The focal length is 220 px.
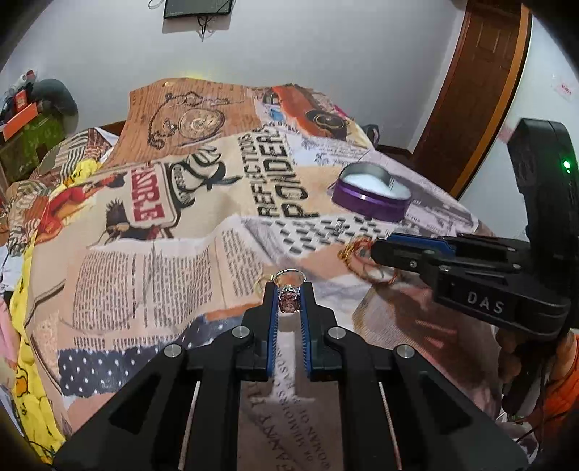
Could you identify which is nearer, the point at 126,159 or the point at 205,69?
the point at 126,159

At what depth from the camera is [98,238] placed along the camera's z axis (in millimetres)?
175

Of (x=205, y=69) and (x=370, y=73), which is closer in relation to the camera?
(x=205, y=69)

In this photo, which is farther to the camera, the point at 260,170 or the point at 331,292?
the point at 260,170

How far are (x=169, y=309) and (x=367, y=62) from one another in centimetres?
186.4

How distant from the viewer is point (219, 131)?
0.494 meters

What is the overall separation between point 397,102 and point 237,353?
2178 millimetres

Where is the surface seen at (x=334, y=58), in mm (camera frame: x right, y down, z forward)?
(319, -1234, 1183)

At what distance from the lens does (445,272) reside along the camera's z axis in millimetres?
91

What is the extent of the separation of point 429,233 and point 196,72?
148.8 centimetres

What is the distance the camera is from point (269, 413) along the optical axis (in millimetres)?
97

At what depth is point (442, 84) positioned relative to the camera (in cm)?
136.2

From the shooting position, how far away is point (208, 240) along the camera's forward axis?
20.3 cm

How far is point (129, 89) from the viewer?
3.005 ft

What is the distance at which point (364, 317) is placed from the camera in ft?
0.474

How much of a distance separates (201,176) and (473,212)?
134.6cm

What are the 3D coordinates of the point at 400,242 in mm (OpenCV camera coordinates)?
(78, 6, 143)

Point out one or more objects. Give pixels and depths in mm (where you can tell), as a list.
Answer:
- pink oval stone [288, 300]: 123 mm
- plain gold ring [258, 283]
